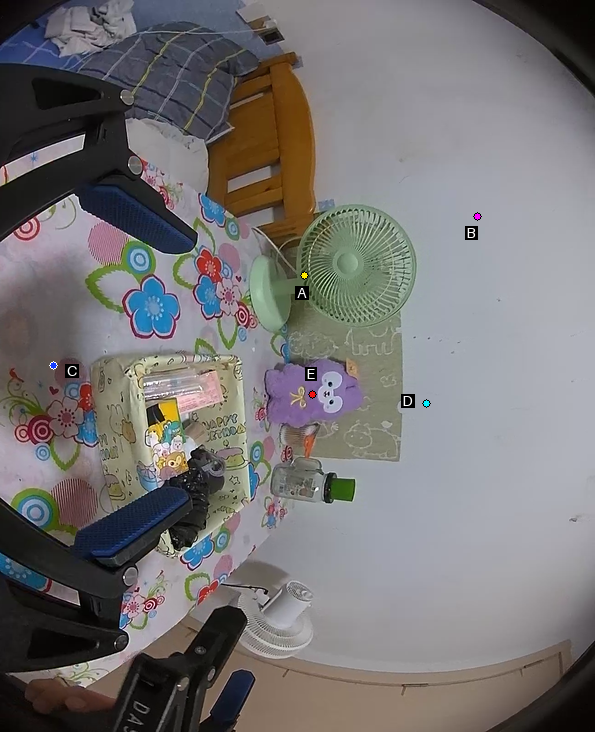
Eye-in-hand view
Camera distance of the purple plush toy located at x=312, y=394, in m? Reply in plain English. Looking through the camera, the purple plush toy located at x=312, y=394 is about 0.592 meters away.
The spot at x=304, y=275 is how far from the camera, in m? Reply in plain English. Looking through the camera, the spot at x=304, y=275 is about 0.495 meters away.
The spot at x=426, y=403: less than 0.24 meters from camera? No
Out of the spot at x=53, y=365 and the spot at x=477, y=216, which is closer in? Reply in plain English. Of the spot at x=53, y=365 and the spot at x=477, y=216, the camera is closer to the spot at x=53, y=365.
